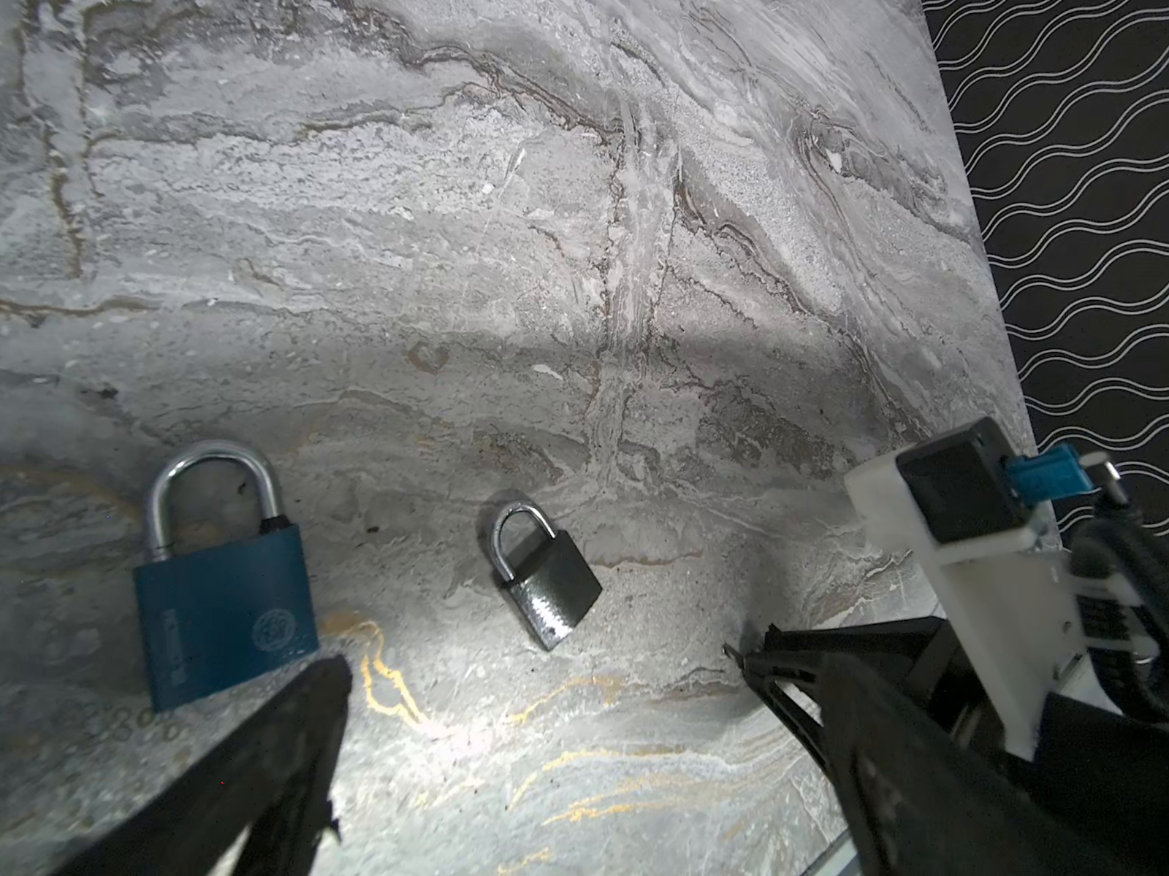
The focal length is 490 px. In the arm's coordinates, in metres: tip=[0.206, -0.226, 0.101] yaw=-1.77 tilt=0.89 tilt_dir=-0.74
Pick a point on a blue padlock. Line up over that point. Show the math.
Blue padlock: at (223, 607)
Spot straight below the gripper: (436, 632)
Offset right in the picture ≈ -0.062 m
Offset up in the picture ≈ 0.012 m
Picture right, in the arm's axes = (cos(yaw), sin(yaw)) = (cos(-1.77), sin(-1.77)) = (-0.198, -0.980)
Picture up, in the arm's axes = (-sin(yaw), cos(yaw)) = (0.980, -0.198)
Move = offset right × picture right + offset up × picture up = -0.062 × (-0.198, -0.980) + 0.012 × (0.980, -0.198) = (0.024, 0.058) m
New position = tip + move = (0.206, -0.226) + (0.024, 0.058) = (0.230, -0.168) m
Length of the move = √(0.024² + 0.058²) = 0.063 m
Lined up to begin with (within 0.02 m)? 0.063 ≥ 0.02, so no
